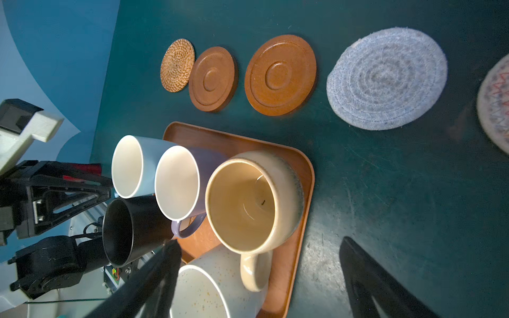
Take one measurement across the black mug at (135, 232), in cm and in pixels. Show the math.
True size ≈ 8.5 cm
Opposite edges: (116, 198), (146, 252)
Size in the image = sqrt((146 - 116)^2 + (252 - 198)^2) = 62 px
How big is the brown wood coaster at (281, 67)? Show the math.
True size ≈ 10.9 cm
Opposite edges: (280, 35), (280, 114)
Size in the image = 114 - 35 = 79 px
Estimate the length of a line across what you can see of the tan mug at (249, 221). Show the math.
True size ≈ 9.6 cm
Opposite edges: (219, 239), (302, 192)
Size in the image = sqrt((302 - 219)^2 + (239 - 192)^2) = 95 px
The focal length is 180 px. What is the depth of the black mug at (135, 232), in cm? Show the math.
Depth = focal length * true size / size in the image = 180 * 8.5 / 62 = 24.7 cm
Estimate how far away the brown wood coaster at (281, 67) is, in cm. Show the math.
Depth = focal length * true size / size in the image = 180 * 10.9 / 79 = 24.8 cm
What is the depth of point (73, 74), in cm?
50.3
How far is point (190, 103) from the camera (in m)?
0.35
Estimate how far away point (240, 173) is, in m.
0.22
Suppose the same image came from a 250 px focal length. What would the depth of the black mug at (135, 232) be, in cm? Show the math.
Depth = focal length * true size / size in the image = 250 * 8.5 / 62 = 34.3 cm
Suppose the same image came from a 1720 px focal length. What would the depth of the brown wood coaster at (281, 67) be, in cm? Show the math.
Depth = focal length * true size / size in the image = 1720 * 10.9 / 79 = 237.3 cm
